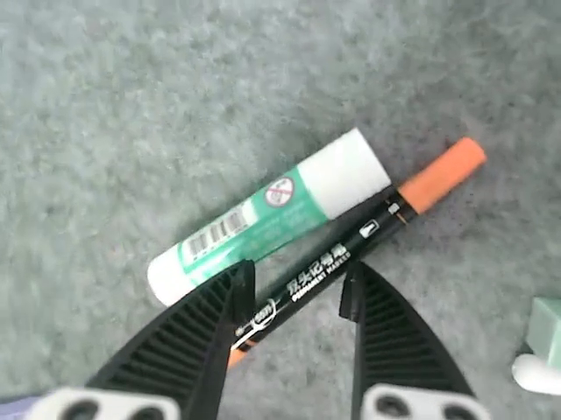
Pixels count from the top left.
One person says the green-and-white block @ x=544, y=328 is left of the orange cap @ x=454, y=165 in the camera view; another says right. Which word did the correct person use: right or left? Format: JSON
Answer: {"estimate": "right"}
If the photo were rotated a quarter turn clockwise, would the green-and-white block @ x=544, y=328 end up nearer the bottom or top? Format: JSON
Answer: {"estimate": "bottom"}
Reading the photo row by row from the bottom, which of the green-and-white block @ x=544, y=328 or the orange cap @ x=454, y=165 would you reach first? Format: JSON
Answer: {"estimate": "the green-and-white block"}
